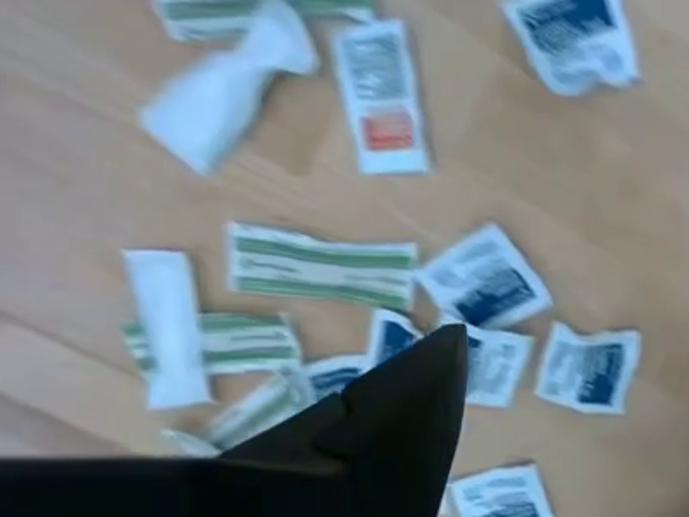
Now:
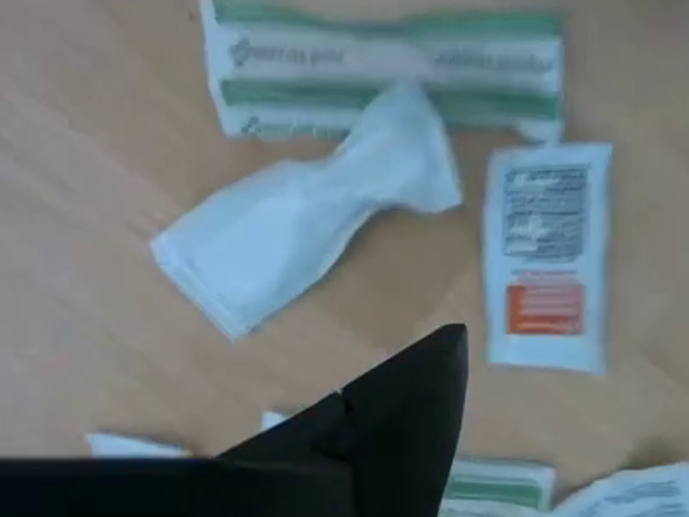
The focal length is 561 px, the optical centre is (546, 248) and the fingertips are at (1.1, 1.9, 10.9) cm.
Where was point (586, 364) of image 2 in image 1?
[421, 167]
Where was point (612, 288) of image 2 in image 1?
[427, 113]
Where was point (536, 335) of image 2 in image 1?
[385, 150]
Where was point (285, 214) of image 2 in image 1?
[216, 85]
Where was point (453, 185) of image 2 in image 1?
[314, 54]
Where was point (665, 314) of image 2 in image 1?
[465, 127]
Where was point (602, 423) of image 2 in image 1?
[441, 207]
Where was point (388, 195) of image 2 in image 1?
[275, 64]
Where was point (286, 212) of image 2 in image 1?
[217, 84]
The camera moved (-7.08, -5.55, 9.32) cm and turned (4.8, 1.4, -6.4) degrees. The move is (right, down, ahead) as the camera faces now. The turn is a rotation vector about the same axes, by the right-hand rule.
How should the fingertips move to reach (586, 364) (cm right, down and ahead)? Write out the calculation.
Match in image 1: (421, 167)
Lens distortion: small
With the camera's turn undone = (421, 167) rotated by (-4.8, -1.4, 6.4) degrees = (415, 200)
Disparity in x = 415 - 586 = -171 px
Pixels from centre = 415 - 546 = -131 px
Depth = (focal length * move right - pixels from centre * move ahead) / disparity = (561 * (-7.08) - (-131) * 9.32) / (-171) = (-3971.88 - (-1220.92)) / (-171) = -2750.96 / (-171) = 16.1 cm
Right of the camera = (x - centre x) * depth / focal length = (586 - 546) * 16.1 / 561 = 1.1 cm
Down from the camera = (y - centre y) * depth / focal length = (364 - 248) * 16.1 / 561 = 3.3 cm
From the fingertips = (right, down, depth) - fingertips = (1.1, 3.3, 16.1) - (1.1, 1.9, 10.9) = (0.0, 1.4, 5.2) cm
Between the fingers? no
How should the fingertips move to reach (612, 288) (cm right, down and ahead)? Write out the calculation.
Match in image 1: (427, 113)
Lens distortion: small
With the camera's turn undone = (427, 113) rotated by (-4.8, -1.4, 6.4) degrees = (428, 148)
Disparity in x = 428 - 612 = -184 px
Pixels from centre = 428 - 546 = -118 px
Depth = (focal length * move right - pixels from centre * move ahead) / disparity = (561 * (-7.08) - (-118) * 9.32) / (-184) = (-3971.88 - (-1099.76)) / (-184) = -2872.12 / (-184) = 15.6 cm
Right of the camera = (x - centre x) * depth / focal length = (612 - 546) * 15.6 / 561 = 1.8 cm
Down from the camera = (y - centre y) * depth / focal length = (288 - 248) * 15.6 / 561 = 1.1 cm
From the fingertips = (right, down, depth) - fingertips = (1.8, 1.1, 15.6) - (1.1, 1.9, 10.9) = (0.7, -0.8, 4.7) cm
Between the fingers? no
